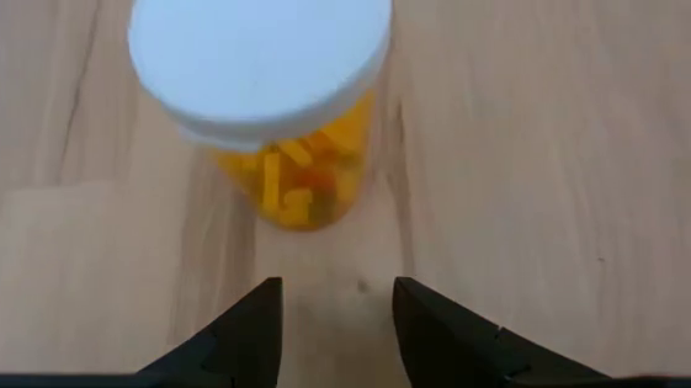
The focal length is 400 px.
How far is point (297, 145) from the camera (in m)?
0.072
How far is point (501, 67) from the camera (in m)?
0.133
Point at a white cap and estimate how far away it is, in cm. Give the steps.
Location: (256, 68)
Edge pixels: (138, 75), (376, 75)
Span in the image = 376 - 138 = 238 px
Real span ~ 4.1 cm
Depth = focal length * real span / span in the image = 400 * 4.1 / 238 = 6.9 cm
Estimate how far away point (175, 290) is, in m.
0.125
